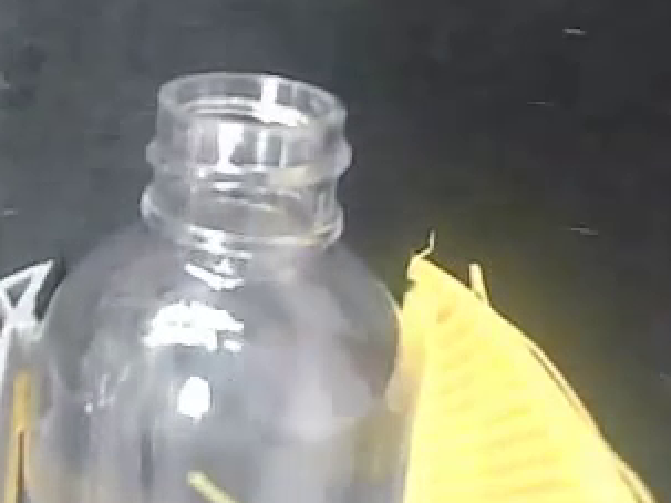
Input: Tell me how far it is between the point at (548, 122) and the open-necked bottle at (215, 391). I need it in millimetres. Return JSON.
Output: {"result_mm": 71}
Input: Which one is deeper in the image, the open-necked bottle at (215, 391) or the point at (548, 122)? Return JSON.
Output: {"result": "point at (548, 122)"}
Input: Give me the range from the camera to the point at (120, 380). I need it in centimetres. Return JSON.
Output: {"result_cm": 10.4}
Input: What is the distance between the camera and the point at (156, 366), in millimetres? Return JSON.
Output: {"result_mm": 104}
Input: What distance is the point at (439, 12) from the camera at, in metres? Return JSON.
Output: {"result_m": 0.143}
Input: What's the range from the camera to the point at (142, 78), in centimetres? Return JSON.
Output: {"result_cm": 14.5}
